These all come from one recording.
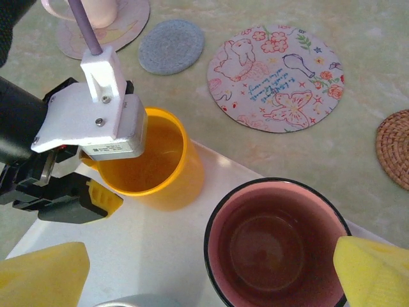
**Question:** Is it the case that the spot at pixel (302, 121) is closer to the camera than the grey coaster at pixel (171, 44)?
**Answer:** Yes.

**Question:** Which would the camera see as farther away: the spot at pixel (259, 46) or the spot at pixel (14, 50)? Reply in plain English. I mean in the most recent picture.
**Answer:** Of the spot at pixel (259, 46) and the spot at pixel (14, 50), the camera is farther from the spot at pixel (14, 50).

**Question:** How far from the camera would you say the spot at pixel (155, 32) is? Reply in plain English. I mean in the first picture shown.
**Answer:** The spot at pixel (155, 32) has a depth from the camera of 15.7 in.

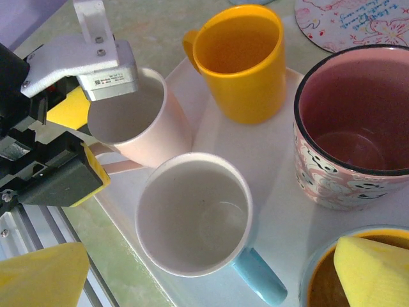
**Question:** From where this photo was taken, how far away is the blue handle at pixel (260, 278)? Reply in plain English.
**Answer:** The range from the camera to the blue handle at pixel (260, 278) is 5.8 in.

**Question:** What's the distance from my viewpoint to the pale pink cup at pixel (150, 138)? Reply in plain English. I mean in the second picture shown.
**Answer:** Seen from the camera, the pale pink cup at pixel (150, 138) lies at a depth of 8.2 in.

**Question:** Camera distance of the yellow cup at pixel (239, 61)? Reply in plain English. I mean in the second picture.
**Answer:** The distance from the camera to the yellow cup at pixel (239, 61) is 11.4 in.

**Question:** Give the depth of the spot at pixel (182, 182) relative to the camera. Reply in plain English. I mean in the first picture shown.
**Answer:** The spot at pixel (182, 182) lies at roughly 8.2 in from the camera.

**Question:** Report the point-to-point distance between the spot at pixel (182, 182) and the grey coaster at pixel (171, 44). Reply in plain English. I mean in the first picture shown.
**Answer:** The grey coaster at pixel (171, 44) lies at a distance from the spot at pixel (182, 182) of about 10.3 in.

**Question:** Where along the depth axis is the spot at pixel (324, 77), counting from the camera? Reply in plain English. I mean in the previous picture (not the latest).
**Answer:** The spot at pixel (324, 77) appears at a camera distance of 12.6 in.

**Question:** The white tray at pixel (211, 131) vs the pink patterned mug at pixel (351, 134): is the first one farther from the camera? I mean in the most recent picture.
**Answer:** Yes.

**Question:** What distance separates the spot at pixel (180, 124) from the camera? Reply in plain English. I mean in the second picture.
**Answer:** The spot at pixel (180, 124) sits 9.5 in from the camera.

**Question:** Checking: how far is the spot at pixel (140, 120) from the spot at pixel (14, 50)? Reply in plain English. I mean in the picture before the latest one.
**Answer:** Going straight from the spot at pixel (140, 120) to the spot at pixel (14, 50) covers 17.5 in.

